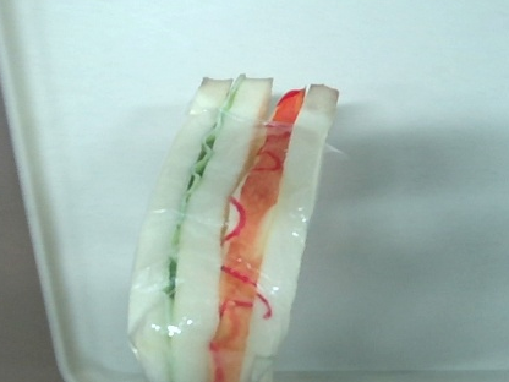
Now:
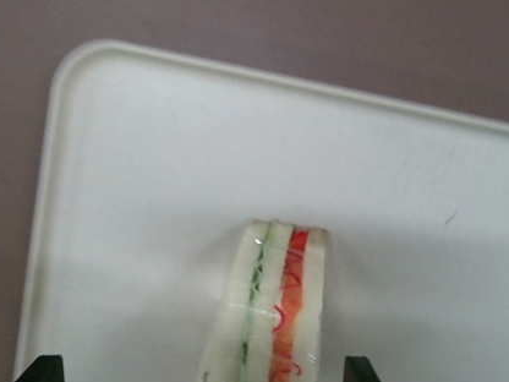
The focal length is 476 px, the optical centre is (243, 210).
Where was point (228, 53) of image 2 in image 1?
out of view
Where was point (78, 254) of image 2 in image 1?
[80, 173]
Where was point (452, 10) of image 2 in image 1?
out of view
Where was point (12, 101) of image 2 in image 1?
out of view
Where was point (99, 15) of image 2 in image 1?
out of view
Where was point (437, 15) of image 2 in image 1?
out of view
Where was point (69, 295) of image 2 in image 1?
[84, 226]
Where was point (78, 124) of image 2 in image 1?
[28, 7]
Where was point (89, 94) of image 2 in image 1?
out of view
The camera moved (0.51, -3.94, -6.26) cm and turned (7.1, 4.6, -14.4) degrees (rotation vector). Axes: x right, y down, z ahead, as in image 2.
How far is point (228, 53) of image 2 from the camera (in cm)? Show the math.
Match in image 1: out of view, so can't triangulate
Depth: about 27.7 cm
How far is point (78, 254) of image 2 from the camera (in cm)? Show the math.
Match in image 1: (80, 173)
Lens distortion: small
Without the rotation = (80, 173) rotated by (-7.1, -4.6, 14.4) degrees = (45, 186)
Disparity in y = 186 - 254 = -68 px
Pixels from centre = 186 - 210 = -24 px
Depth = (focal length * move down - pixels from centre * move ahead) / disparity = (476 * (-3.94) - (-24) * (-6.26)) / (-68) = (-1875.44 - 150.24) / (-68) = -2025.68 / (-68) = 29.8 cm
